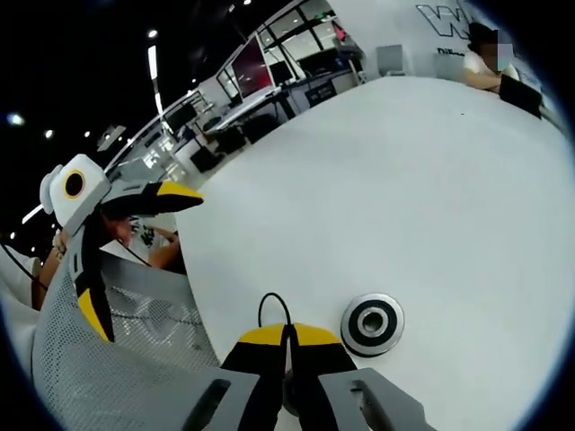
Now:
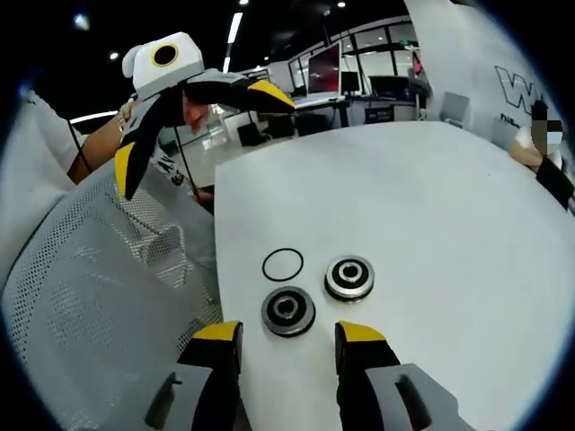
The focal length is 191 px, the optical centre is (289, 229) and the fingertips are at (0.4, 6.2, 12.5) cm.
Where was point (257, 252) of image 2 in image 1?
[246, 310]
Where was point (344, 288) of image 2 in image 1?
[371, 346]
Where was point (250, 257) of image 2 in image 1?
[241, 318]
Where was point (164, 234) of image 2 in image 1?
[146, 313]
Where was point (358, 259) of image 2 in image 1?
[377, 299]
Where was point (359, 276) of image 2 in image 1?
[386, 326]
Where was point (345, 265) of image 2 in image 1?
[364, 313]
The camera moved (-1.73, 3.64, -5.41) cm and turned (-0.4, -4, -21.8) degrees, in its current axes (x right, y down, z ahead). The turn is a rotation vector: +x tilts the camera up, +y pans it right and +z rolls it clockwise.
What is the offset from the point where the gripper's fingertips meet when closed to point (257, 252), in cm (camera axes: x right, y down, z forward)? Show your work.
Match in image 1: (246, 310)
Lens distortion: too large to triangulate
Estimated depth ≈ 22.0 cm
Right of the camera = (x - centre x) × depth / focal length = (257 - 289) × 22.0 / 191 = -3.7 cm
Down from the camera = (y - centre y) × depth / focal length = (252 - 229) × 22.0 / 191 = 2.6 cm
From the fingertips = (right, down, depth) - fingertips = (-3.7, 2.6, 22.0) - (0.4, 6.2, 12.5) = (-4.1, -3.6, 9.5) cm
Would the fingertips close on that exact spot? no
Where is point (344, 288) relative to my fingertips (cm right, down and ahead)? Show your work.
Match in image 1: (371, 346)
Lens distortion: too large to triangulate
Estimated depth ≈ 14.4 cm
Right of the camera ≈ 4.4 cm
Down from the camera ≈ 4.8 cm
From the fingertips = (right, down, depth) - fingertips = (4.4, 4.8, 14.4) - (0.4, 6.2, 12.5) = (4.0, -1.4, 1.9) cm
Would the fingertips close on that exact spot? no
